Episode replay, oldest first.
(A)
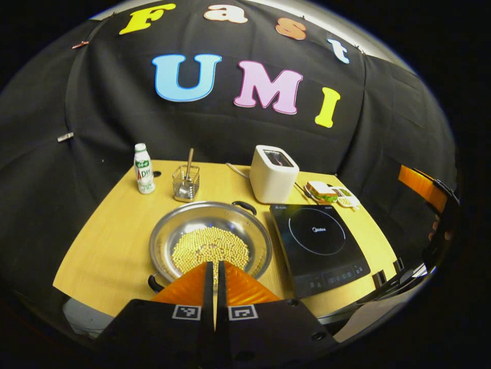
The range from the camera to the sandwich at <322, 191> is 62.3 centimetres.
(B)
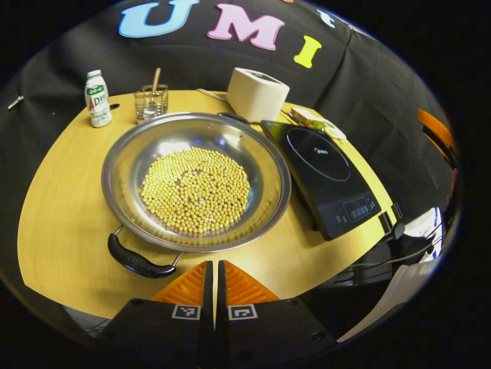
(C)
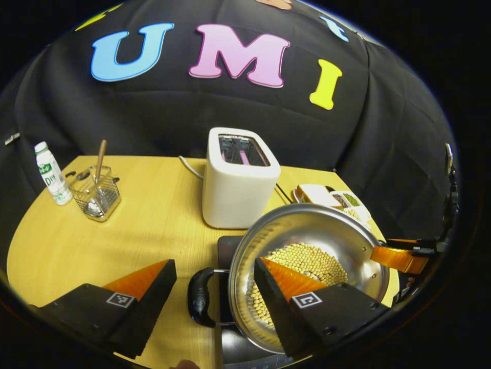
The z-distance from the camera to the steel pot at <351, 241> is 23.4 centimetres.
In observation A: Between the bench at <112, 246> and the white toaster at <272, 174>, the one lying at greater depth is the white toaster.
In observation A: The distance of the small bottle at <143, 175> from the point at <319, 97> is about 99.9 centimetres.
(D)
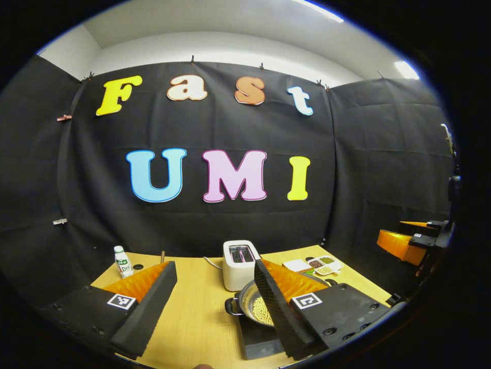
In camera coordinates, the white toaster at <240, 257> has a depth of 54.2 centimetres.
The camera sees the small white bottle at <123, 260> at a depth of 42.7 centimetres.
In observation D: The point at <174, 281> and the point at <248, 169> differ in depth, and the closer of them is the point at <174, 281>.
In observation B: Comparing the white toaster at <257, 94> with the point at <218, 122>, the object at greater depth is the white toaster at <257, 94>.
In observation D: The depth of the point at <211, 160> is 84.8 centimetres.
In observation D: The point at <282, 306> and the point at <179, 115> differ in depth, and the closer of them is the point at <282, 306>.
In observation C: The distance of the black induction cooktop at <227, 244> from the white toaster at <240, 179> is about 11.6 centimetres.
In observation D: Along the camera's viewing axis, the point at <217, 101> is 83.4 centimetres out.
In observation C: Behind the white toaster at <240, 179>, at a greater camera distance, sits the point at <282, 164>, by 54.7 centimetres.
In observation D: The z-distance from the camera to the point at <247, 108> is 88.2 centimetres.
